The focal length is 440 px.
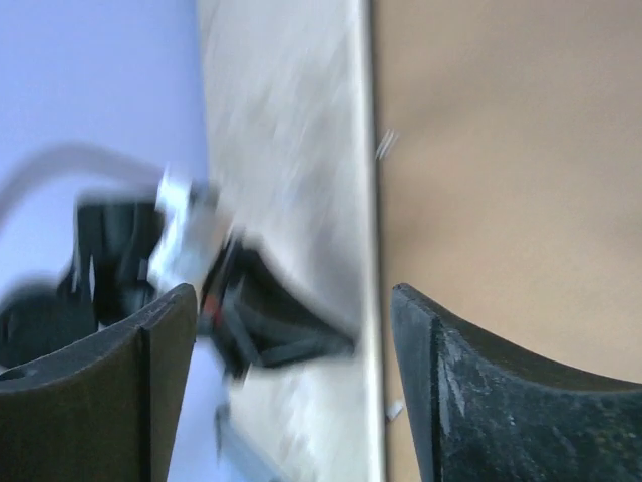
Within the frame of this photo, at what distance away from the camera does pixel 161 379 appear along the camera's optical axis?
0.359 ft

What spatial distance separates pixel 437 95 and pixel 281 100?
20.1 cm

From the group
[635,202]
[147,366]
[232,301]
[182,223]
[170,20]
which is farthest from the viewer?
[170,20]

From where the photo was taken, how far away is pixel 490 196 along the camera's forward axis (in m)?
0.261

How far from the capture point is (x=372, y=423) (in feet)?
1.219

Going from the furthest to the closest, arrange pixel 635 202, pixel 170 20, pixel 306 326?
1. pixel 170 20
2. pixel 306 326
3. pixel 635 202

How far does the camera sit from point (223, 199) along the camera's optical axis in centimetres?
59.5

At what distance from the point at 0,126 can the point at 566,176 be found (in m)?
0.610

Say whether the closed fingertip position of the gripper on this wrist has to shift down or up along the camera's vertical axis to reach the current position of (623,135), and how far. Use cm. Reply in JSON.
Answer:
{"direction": "up", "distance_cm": 6.5}

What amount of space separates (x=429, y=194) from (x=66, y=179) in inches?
19.53

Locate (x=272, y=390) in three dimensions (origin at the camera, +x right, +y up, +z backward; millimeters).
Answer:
(-61, -184, -533)

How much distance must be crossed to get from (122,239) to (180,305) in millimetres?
209

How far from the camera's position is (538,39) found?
22.9 centimetres

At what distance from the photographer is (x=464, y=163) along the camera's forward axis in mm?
273

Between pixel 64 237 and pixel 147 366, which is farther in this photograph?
pixel 64 237

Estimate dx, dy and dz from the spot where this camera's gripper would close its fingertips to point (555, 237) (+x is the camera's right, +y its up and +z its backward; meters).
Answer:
(0.131, 0.019, -0.083)

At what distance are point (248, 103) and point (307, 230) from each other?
0.589ft

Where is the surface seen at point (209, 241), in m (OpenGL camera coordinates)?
(-0.077, 0.000, -0.294)

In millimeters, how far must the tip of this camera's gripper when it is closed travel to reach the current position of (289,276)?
320

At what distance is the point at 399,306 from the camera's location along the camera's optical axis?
0.141m

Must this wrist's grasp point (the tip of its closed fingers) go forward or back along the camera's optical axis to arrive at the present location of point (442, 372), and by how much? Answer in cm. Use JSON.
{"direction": "back", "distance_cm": 4.9}

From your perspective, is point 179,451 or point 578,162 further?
point 179,451

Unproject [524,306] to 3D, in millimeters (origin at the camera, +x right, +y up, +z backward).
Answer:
(114, -37, -250)

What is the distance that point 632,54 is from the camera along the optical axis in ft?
0.646

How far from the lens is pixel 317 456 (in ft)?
1.506

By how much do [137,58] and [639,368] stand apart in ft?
2.137

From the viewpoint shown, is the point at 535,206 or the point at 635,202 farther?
the point at 535,206
